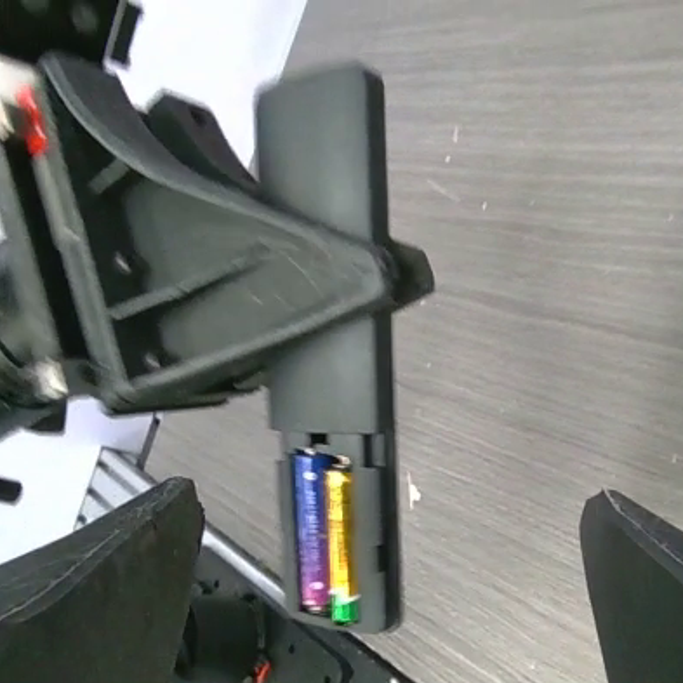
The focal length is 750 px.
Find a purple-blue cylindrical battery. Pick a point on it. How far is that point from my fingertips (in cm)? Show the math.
Where the fingertips would meet: at (388, 504), depth ≈ 14.9 cm
Purple-blue cylindrical battery: at (310, 461), depth ≈ 20.5 cm
Ahead = object depth - fingertip depth = 20.5 - 14.9 = 5.6 cm
Right of the fingertips ≈ -2.2 cm
Down from the fingertips ≈ -0.5 cm
Total distance = √(ahead² + right² + down²) = √(5.6² + (-2.2)² + (-0.5)²) = 6.0 cm
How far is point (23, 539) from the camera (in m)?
0.732
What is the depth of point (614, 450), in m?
0.387
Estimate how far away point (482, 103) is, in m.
0.500
